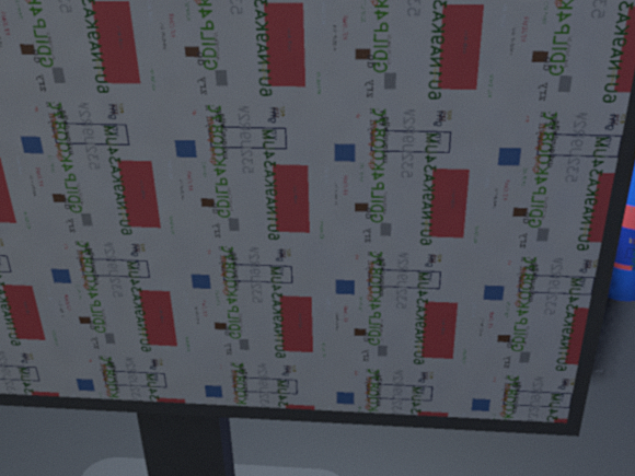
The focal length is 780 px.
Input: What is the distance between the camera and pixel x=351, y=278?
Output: 428 millimeters
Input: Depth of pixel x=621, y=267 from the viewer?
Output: 821 millimeters
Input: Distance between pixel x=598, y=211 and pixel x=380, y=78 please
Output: 131 millimeters
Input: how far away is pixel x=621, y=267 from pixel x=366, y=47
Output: 562 millimeters
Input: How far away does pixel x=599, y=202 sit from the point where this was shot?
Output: 390 millimeters
